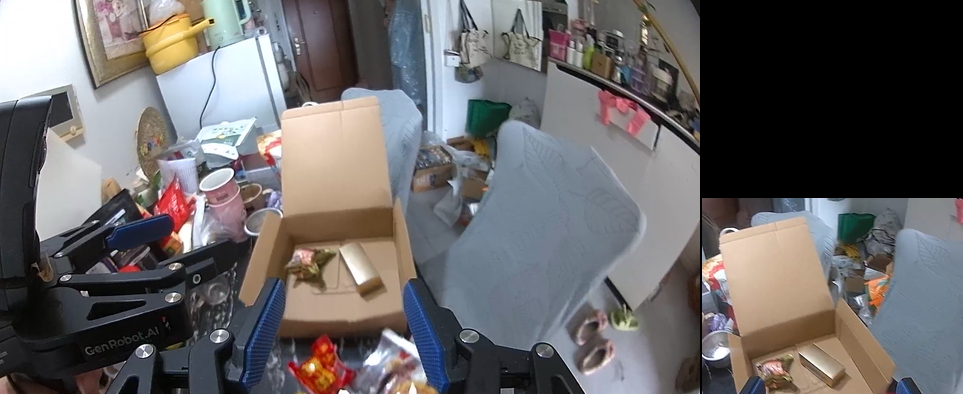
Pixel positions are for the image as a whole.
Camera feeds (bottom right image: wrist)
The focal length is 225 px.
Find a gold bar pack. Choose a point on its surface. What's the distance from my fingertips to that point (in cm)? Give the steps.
Where the fingertips would meet: at (828, 378), depth ≈ 13.1 cm
Gold bar pack: at (821, 365), depth ≈ 46.7 cm
Ahead = object depth - fingertip depth = 46.7 - 13.1 = 33.6 cm
Right of the fingertips ≈ -1.4 cm
Down from the fingertips ≈ 6.0 cm
Total distance = √(ahead² + right² + down²) = √(33.6² + (-1.4)² + 6.0²) = 34.2 cm
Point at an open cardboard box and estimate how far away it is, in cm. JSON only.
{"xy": [866, 354], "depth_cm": 44.5}
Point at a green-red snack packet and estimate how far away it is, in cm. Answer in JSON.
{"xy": [776, 371], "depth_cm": 44.0}
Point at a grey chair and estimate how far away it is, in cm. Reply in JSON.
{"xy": [943, 306], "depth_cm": 64.5}
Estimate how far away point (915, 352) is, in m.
0.720
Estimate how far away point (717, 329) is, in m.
0.552
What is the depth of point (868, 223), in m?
2.065
